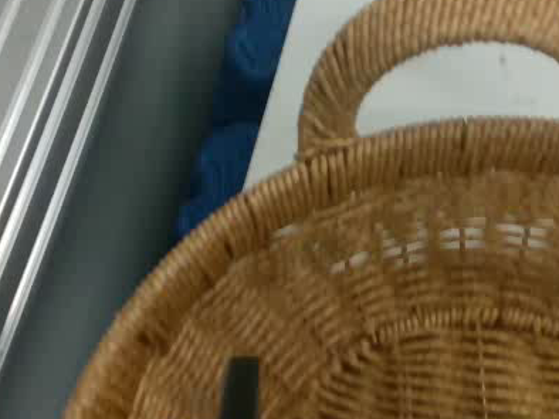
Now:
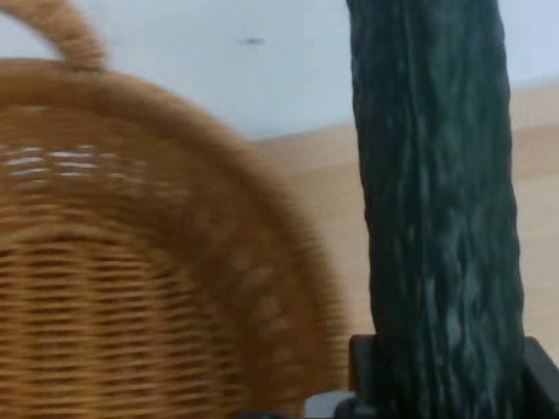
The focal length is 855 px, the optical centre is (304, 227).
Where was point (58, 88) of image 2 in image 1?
out of view
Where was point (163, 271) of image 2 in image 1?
out of view
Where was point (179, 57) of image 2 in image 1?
out of view
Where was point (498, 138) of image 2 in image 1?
out of view
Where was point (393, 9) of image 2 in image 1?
out of view
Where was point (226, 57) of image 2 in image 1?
out of view
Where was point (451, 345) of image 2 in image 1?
out of view
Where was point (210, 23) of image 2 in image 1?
out of view
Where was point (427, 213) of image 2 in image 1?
out of view
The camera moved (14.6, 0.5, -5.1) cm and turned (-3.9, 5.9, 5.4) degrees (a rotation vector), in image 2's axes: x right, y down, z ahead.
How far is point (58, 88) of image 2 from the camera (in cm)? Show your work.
Match in image 1: out of view, so can't triangulate
Depth by eye: about 32.9 cm
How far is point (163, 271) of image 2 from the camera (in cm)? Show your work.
Match in image 1: out of view, so can't triangulate
Depth by eye: about 37.0 cm
